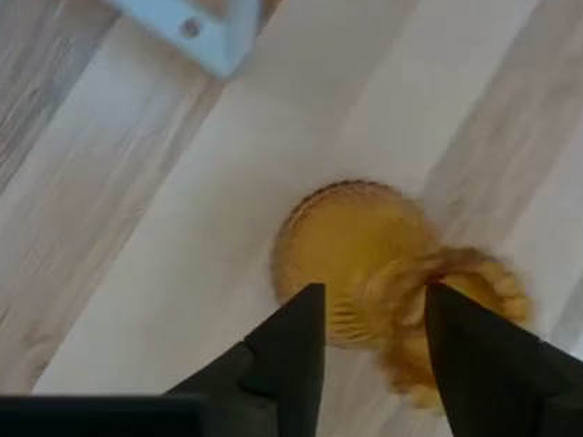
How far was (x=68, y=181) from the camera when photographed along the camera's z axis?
180 mm

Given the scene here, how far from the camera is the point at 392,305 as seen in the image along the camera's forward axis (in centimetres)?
11.8

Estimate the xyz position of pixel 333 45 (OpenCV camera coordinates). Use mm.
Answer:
(18, -71, 187)

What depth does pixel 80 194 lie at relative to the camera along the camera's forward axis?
0.18 meters

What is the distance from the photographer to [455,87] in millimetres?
194

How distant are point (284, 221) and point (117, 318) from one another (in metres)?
0.08

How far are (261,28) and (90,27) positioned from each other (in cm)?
6.3

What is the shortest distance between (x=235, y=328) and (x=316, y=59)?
4.53 inches

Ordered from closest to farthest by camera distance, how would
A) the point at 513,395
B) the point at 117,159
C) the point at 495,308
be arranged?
the point at 513,395
the point at 495,308
the point at 117,159

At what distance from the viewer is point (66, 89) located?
0.582 ft

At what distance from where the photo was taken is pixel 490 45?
0.19 metres

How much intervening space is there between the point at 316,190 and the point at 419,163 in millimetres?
47

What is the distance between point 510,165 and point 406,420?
12.7cm

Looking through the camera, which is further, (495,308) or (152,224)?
(152,224)

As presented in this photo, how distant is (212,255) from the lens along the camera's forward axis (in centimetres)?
18.8

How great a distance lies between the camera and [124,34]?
0.583 ft

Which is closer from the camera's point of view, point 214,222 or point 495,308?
point 495,308

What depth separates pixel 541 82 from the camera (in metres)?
0.20

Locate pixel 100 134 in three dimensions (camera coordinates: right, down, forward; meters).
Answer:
(-0.071, -0.032, 0.180)

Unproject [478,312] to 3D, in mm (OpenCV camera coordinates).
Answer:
(36, 18, 84)

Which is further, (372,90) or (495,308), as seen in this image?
(372,90)

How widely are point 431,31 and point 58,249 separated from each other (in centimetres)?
17.4

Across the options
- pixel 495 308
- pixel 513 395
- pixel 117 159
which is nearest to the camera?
pixel 513 395
